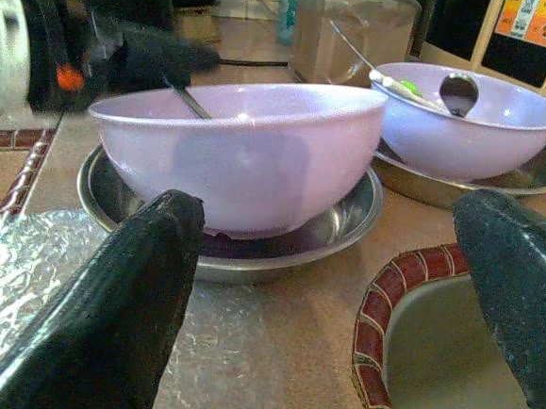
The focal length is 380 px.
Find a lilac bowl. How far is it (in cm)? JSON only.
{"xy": [281, 150], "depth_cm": 13.5}
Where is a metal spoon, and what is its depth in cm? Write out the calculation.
Pixel: (462, 92)
Opposite edges: (444, 78), (473, 107)
Apparent size = √((473 - 444)² + (107 - 78)²) = 41 px
True size ≈ 2.4 cm
Distance from the camera = focal length · true size / apparent size = 380 · 2.4 / 41 = 22.2 cm
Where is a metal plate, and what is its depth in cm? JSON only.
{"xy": [229, 260], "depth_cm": 15.4}
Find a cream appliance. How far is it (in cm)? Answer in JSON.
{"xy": [519, 20], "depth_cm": 32.5}
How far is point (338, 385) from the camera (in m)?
0.144
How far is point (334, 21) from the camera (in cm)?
37.0
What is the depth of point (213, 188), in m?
0.140
